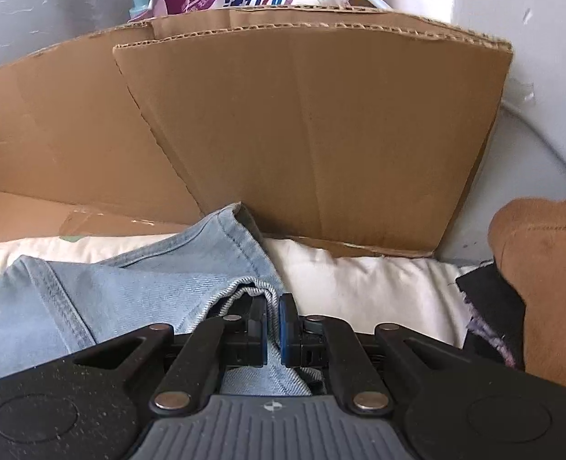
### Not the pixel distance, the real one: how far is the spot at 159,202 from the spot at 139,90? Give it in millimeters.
Around 160 millimeters

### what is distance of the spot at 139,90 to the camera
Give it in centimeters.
Around 20.8 centimeters

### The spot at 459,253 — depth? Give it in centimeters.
Around 29.6 centimeters

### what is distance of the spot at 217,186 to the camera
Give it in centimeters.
Around 29.4 centimeters

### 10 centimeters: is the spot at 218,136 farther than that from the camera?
Yes

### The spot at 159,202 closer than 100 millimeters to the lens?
No

